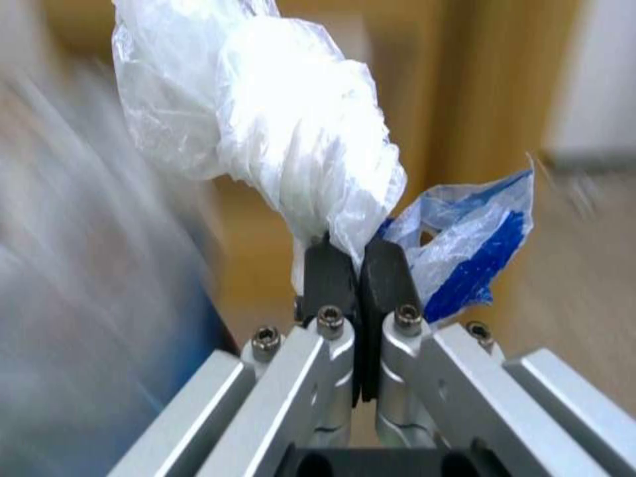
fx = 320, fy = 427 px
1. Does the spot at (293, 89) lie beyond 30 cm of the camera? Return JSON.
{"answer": false}
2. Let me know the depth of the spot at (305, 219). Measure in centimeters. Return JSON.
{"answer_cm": 13.1}
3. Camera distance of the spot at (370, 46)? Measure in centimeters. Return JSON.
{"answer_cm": 53.6}
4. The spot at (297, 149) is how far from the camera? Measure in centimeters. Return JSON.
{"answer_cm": 12.3}
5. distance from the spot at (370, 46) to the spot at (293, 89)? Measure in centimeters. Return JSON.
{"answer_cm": 46.5}
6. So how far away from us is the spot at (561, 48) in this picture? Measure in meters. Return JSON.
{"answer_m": 0.384}
